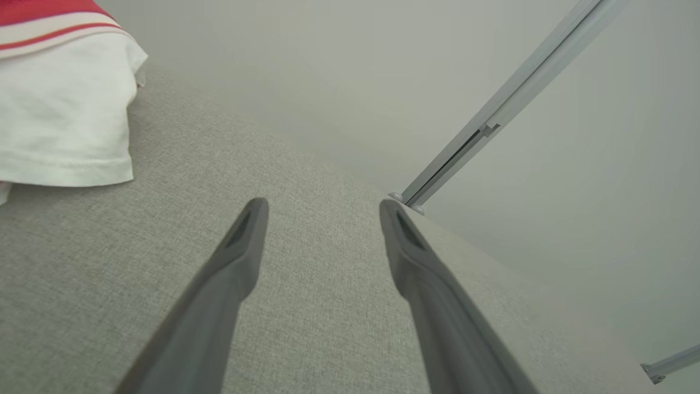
(1) Estimate the true distance between point (7,41) and point (666,148). Use centimeters. Just the number.
Solution: 101.4
(2) How far away from the viewer does point (460,331) sit, in centimeters? Just the number.
Solution: 6.3
(3) What's the range from the camera to point (666,148), in centimeters? Just the number.
Solution: 64.8
(4) farther from camera: point (628,307) than point (53,99)?
Solution: Yes
(5) How far away does point (46,71) sit from the point where this was shot, in centimeters? Just the number.
Solution: 15.3
(6) From where this photo was taken, how far away is point (194,104), in centimeters? Just the number.
Solution: 32.5
(7) What's the distance to point (7,41) from the camera position, in centimeters? Just the number.
Solution: 13.8
